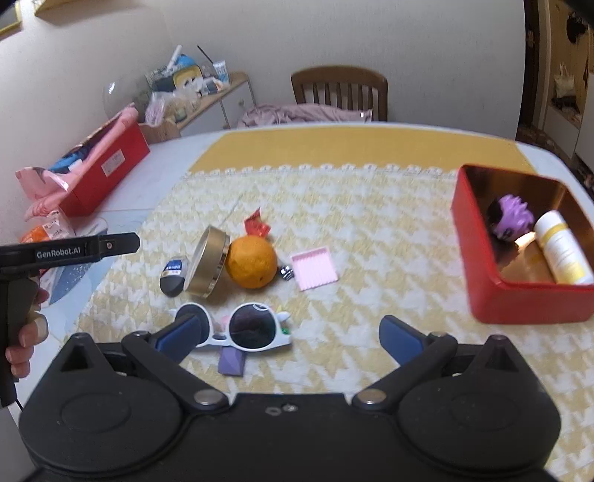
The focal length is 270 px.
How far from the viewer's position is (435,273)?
0.867ft

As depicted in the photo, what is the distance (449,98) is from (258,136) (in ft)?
3.12

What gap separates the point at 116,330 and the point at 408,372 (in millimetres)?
343

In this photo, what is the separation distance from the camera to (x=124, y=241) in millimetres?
215

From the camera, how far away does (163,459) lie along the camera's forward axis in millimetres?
36

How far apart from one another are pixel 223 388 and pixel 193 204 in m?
0.31

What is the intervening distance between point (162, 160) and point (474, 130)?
1.29m

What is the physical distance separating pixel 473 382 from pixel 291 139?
0.55 metres

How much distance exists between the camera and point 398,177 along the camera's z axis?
0.38 m

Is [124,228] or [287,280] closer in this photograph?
[287,280]

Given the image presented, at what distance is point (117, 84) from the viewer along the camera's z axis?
0.70m

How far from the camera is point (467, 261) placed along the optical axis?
0.25m

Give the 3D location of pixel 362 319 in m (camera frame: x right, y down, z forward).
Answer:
(0.067, 0.062, 0.248)

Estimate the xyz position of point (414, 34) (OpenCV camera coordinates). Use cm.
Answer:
(50.2, -88.9, 77.0)

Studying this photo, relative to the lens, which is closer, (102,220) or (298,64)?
(102,220)

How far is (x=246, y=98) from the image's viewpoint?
3.577 feet

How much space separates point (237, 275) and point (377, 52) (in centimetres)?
113.3

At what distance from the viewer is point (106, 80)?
65.7cm

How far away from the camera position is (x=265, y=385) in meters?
0.22

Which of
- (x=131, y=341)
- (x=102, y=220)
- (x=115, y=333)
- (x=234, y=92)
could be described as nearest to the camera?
(x=131, y=341)

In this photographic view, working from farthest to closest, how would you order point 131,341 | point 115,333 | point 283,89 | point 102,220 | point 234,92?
1. point 283,89
2. point 234,92
3. point 102,220
4. point 115,333
5. point 131,341

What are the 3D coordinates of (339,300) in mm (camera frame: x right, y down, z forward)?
(48, 46, 268)

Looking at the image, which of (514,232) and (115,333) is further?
(115,333)
